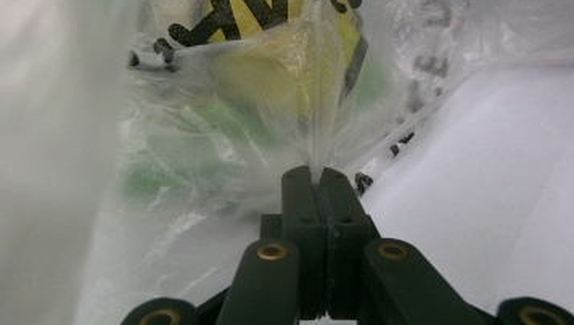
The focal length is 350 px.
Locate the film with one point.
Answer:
[320, 126]

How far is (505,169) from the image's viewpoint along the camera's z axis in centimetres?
15.1

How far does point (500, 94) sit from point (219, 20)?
132mm

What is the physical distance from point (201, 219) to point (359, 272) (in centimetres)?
5.9

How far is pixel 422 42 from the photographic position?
16.0 centimetres

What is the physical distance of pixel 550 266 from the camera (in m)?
0.134

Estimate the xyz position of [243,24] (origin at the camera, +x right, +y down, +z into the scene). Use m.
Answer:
(-0.017, -0.052, 0.133)

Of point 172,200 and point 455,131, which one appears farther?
point 455,131

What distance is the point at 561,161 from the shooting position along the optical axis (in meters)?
0.154

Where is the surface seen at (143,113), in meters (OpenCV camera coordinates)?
(-0.055, -0.019, 0.132)

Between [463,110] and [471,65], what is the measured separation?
23mm

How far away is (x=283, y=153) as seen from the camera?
0.405 ft

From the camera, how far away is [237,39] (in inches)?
5.26

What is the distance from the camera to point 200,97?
5.34 inches

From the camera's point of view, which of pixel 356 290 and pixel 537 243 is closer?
pixel 356 290

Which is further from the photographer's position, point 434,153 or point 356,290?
point 434,153

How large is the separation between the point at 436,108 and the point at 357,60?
0.131ft

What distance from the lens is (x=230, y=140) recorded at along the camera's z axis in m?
0.127
